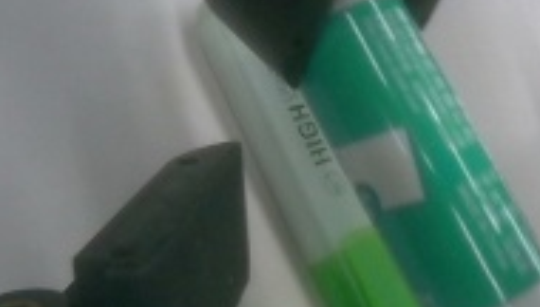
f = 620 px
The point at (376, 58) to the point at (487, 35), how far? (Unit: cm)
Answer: roughly 18.0cm
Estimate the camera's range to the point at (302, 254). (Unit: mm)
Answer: Close to 176mm.
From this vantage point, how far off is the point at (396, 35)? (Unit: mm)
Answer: The depth is 104mm.
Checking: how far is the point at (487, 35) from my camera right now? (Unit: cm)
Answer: Approximately 26.1cm.
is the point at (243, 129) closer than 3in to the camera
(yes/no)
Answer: no
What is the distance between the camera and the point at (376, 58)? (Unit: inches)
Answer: The camera is 4.1in from the point at (376, 58).
